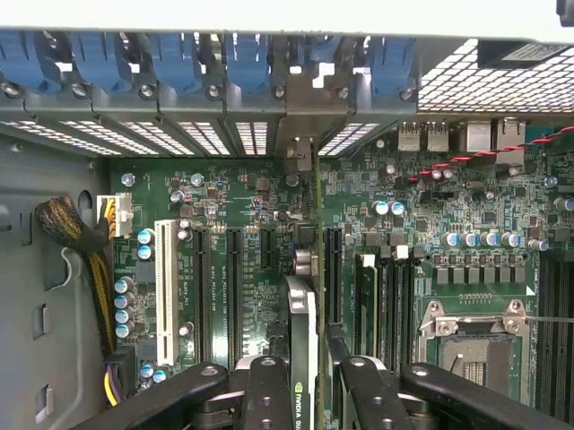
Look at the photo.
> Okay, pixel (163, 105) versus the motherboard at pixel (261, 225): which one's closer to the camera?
Pixel (163, 105)
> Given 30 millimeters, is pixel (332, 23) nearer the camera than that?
No
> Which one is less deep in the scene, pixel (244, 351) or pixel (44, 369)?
Pixel (44, 369)
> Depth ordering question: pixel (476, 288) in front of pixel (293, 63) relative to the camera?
No
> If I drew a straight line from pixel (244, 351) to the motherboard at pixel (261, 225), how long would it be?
Approximately 81 millimeters
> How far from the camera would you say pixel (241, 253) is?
Approximately 219 millimeters
